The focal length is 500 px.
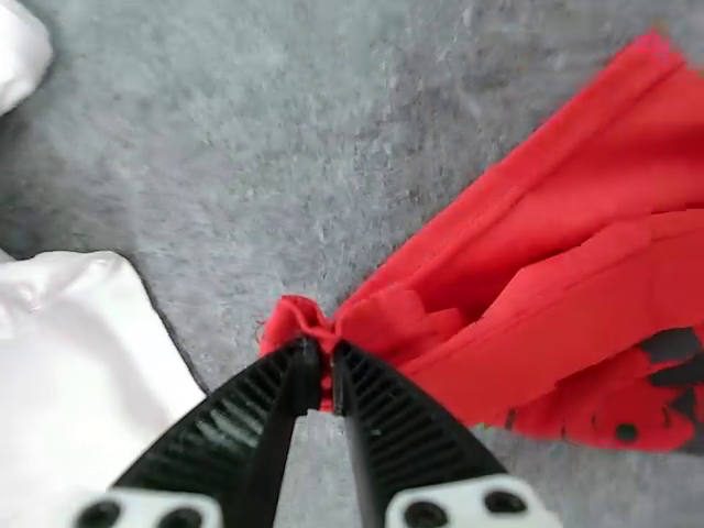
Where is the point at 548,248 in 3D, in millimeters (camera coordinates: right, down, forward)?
(76, -4, 183)

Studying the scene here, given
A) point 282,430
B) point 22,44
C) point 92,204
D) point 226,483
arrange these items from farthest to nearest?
point 92,204, point 22,44, point 282,430, point 226,483

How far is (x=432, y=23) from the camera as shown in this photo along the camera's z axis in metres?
0.181

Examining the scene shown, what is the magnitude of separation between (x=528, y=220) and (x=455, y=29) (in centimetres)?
7.4

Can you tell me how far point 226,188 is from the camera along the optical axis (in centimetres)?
19.9

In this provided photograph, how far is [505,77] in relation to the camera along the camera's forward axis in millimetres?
185

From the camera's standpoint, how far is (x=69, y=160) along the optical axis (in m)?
0.199

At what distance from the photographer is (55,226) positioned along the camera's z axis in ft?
0.678

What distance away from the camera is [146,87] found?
0.190 metres

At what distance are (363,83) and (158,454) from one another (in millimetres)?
147

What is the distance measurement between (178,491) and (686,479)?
0.831ft

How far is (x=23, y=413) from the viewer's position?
0.203 meters

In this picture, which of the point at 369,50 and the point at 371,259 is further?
the point at 371,259

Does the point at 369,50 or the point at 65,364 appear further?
the point at 65,364

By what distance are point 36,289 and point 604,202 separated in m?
0.201

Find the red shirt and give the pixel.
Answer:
[527,297]

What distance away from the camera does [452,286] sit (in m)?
0.200

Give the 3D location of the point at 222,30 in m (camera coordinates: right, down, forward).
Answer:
(-0.043, -0.084, 0.184)
